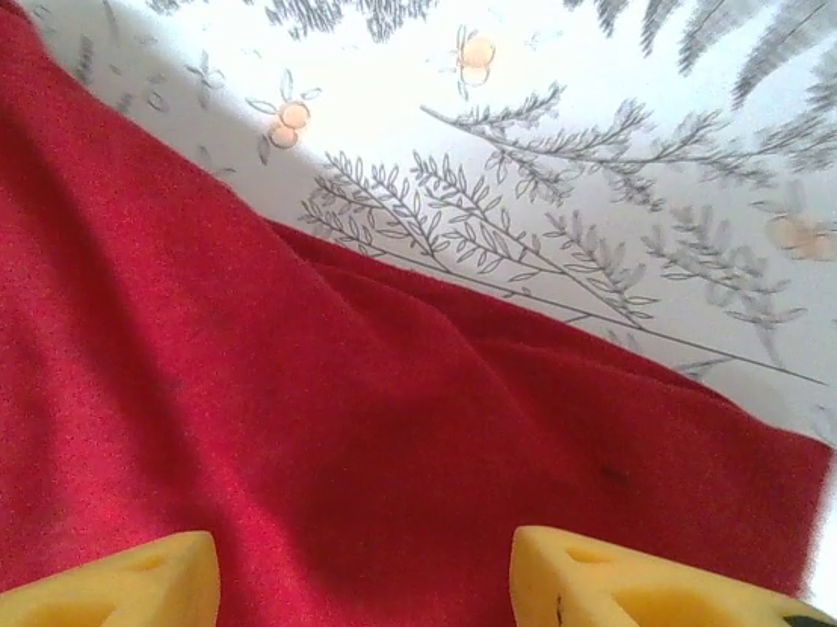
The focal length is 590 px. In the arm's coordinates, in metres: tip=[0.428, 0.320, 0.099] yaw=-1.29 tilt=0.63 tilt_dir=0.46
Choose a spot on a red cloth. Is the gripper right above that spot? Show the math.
Red cloth: pixel (120, 361)
Where the gripper would land: (390, 517)
Error right in the picture ≈ -0.067 m
Error up in the picture ≈ 0.039 m
Picture right, in the arm's axes = (cos(yaw), sin(yaw)) = (cos(-1.29), sin(-1.29)) = (0.277, -0.961)
Picture up, in the arm's axes = (-sin(yaw), cos(yaw)) = (0.961, 0.277)
Move = error right × picture right + error up × picture up = -0.067 × (0.277, -0.961) + 0.039 × (0.961, 0.277) = (0.019, 0.075) m
Target = tip + move = (0.428, 0.320) + (0.019, 0.075) = (0.447, 0.395) m
Distance to move = √(0.019² + 0.075²) = 0.077 m
Lined up (within 0.02 m)? 0.077 ≥ 0.02, so no
